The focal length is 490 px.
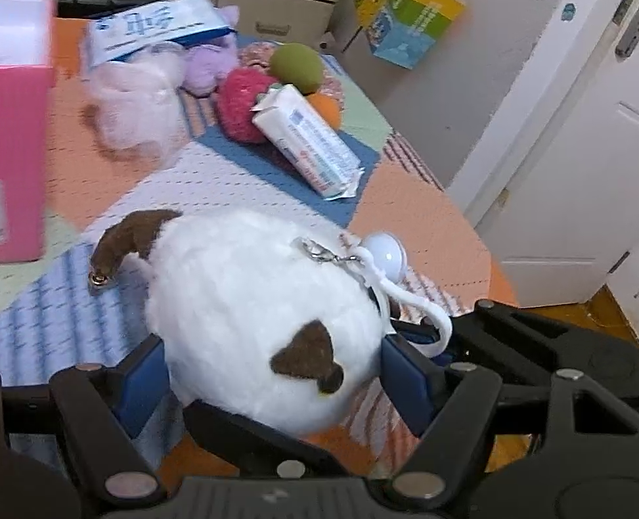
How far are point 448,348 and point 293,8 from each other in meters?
1.24

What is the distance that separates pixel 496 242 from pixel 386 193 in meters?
0.82

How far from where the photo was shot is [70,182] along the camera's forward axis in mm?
261

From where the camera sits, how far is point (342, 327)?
0.469 ft

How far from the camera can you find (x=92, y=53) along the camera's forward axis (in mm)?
337

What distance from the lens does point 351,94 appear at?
0.49 m

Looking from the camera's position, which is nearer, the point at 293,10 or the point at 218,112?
the point at 218,112

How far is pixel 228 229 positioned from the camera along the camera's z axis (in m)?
0.15

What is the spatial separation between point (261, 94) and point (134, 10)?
0.16 m

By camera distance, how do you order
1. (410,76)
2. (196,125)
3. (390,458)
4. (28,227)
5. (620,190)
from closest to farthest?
(28,227) → (390,458) → (196,125) → (410,76) → (620,190)

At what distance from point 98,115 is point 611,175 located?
1.15 meters

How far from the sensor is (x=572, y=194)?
1.06 meters

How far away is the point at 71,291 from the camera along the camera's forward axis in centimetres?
21.5

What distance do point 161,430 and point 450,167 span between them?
868 millimetres

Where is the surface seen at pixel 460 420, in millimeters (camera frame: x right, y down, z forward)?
(26, 29, 84)

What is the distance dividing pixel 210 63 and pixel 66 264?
8.59 inches

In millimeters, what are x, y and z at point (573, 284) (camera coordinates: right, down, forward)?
(842, 91, 1466)

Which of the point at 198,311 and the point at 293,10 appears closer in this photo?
the point at 198,311

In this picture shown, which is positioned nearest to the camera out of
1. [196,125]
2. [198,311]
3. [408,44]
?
[198,311]

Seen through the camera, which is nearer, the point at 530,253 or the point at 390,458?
the point at 390,458

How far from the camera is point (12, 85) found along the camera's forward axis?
0.14m

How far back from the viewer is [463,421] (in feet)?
0.28

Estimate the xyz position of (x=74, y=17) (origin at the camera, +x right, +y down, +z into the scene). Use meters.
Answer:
(-0.452, -0.452, 0.755)
